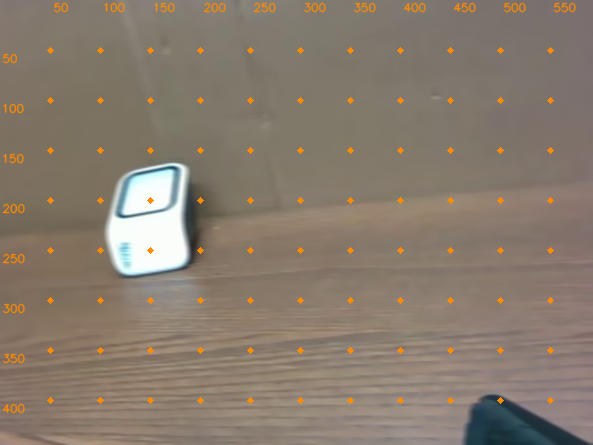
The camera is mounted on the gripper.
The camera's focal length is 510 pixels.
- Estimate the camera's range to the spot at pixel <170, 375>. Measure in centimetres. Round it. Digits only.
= 39
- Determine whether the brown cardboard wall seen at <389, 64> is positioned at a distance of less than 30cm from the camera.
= No
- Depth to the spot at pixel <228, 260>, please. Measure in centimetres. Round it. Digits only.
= 55
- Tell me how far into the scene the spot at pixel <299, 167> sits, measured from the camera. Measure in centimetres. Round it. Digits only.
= 63
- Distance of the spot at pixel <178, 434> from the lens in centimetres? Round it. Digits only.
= 33
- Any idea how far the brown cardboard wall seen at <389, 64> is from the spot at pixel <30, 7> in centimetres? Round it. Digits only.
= 44
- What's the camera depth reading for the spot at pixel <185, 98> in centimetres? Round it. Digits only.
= 61
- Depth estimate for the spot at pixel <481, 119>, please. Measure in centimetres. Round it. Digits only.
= 57
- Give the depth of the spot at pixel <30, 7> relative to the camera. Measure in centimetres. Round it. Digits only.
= 60
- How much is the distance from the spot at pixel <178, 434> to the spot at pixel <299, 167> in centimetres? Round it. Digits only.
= 37
